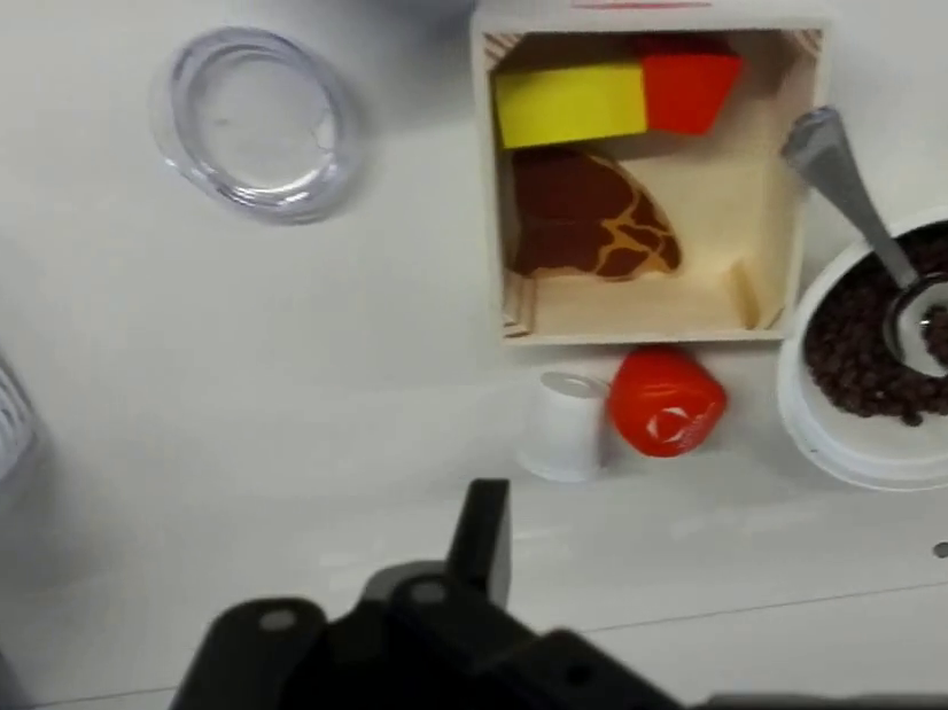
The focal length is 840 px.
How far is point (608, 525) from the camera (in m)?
0.51
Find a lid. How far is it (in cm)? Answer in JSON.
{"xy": [254, 135], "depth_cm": 37.3}
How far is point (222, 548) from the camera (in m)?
0.51
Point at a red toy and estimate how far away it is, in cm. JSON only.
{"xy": [692, 64], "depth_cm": 32.7}
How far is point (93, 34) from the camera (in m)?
0.35
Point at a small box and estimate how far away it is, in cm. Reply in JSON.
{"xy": [688, 277], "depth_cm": 41.3}
